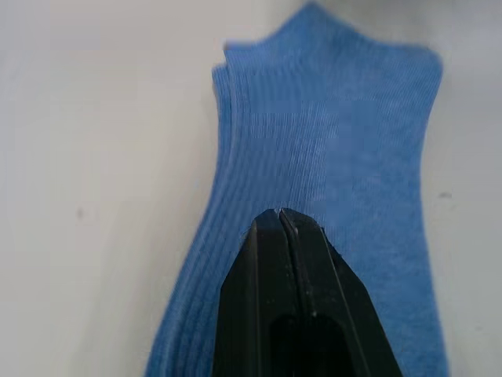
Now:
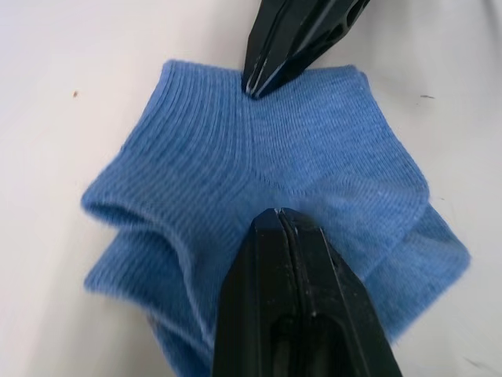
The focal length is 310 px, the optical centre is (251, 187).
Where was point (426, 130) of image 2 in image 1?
[460, 236]
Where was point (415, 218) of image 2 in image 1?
moved
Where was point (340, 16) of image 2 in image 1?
moved
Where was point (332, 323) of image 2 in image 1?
on the gripper
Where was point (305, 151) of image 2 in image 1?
hidden
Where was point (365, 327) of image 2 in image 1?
on the gripper
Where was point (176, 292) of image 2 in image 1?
moved
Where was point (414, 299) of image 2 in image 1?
moved
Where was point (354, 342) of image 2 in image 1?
on the gripper
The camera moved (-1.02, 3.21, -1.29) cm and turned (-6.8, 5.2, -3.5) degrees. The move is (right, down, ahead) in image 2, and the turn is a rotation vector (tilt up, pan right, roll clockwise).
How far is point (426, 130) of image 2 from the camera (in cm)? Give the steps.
Match in image 1: (460, 236)
Lens distortion: small
With the camera's turn undone = (460, 236) rotated by (6.8, -5.2, 3.5) degrees = (417, 208)
Parallax in y = 208 - 130 = 78 px
Pixels from centre = 208 - 187 = 21 px
Depth = (focal length * move down - pixels from centre * move ahead) / parallax = (310 * 3.21 - 21 * (-1.29)) / 78 = (995.1 - (-27.09)) / 78 = 1022.19 / 78 = 13.1 cm
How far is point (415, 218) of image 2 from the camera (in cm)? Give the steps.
Match in image 1: it moved, so can't triangulate
Depth ≈ 8.9 cm
